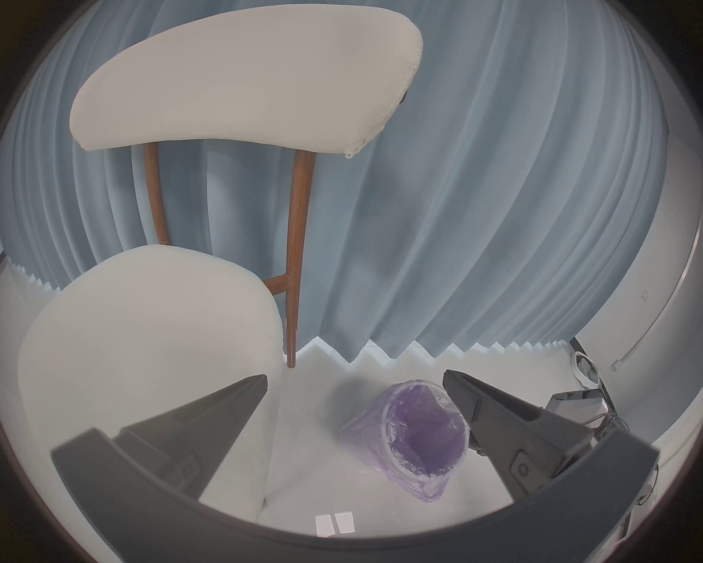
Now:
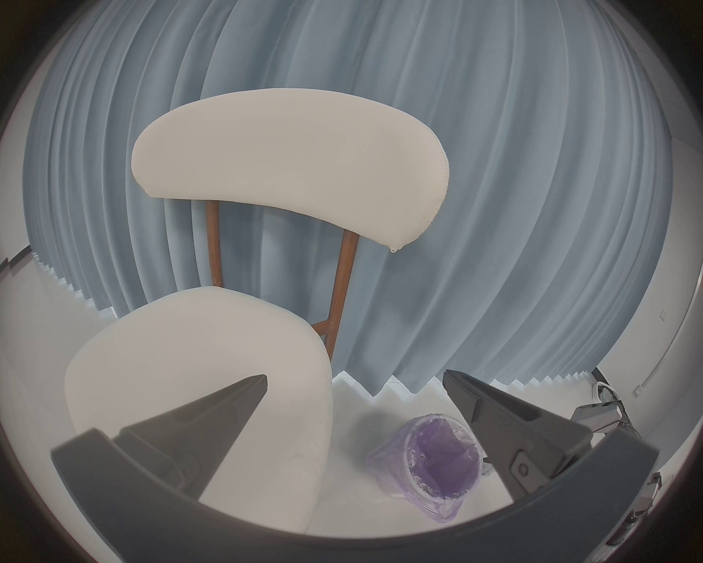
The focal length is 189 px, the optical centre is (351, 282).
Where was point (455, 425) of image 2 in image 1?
[438, 392]
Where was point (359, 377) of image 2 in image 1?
[334, 342]
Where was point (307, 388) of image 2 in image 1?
[245, 357]
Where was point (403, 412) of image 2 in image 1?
[382, 378]
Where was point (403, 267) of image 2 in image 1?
[376, 211]
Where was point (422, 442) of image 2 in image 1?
[403, 411]
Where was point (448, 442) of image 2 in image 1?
[431, 412]
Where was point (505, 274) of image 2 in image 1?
[495, 225]
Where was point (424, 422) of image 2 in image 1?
[404, 390]
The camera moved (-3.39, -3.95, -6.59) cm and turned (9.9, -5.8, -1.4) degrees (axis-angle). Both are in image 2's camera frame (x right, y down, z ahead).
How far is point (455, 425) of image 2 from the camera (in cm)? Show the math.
In image 1: (438, 392)
Lens distortion: too large to triangulate
Estimated depth ~ 38.3 cm
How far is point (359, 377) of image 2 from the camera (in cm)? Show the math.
In image 1: (334, 342)
Lens distortion: small
Corrected for the turn = (334, 342) rotated by (-9.9, 5.8, 1.4) degrees = (351, 380)
Shift in x = 351 - 359 = -8 px, too small to triangulate
Estimated depth ~ 65.8 cm
